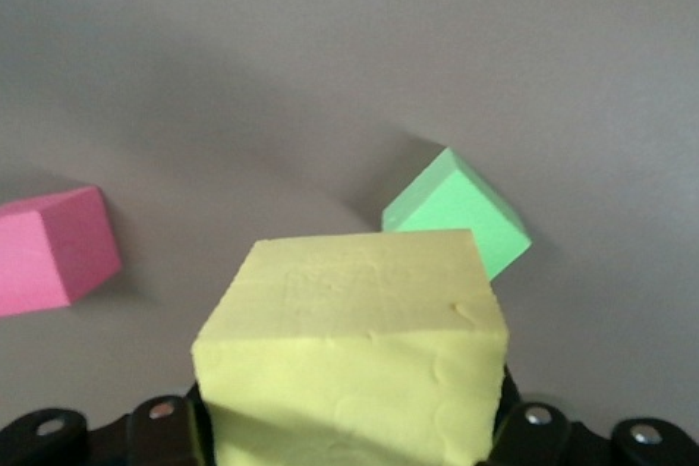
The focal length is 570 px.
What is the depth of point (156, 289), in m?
0.391
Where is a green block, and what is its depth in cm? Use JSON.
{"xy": [449, 198], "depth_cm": 30.7}
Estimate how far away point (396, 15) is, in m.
0.347
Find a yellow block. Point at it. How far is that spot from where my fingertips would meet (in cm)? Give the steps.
Where the fingertips would meet: pixel (364, 376), depth ≈ 16.4 cm
Yellow block: pixel (352, 352), depth ≈ 11.3 cm
Ahead = object depth − fingertip depth = 11.3 − 16.4 = -5.1 cm
Right of the fingertips ≈ 0.1 cm
Down from the fingertips ≈ -2.4 cm
Straight-line distance = √(ahead² + right² + down²) = √((-5.1)² + 0.1² + (-2.4)²) = 5.6 cm
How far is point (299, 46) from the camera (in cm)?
35.3
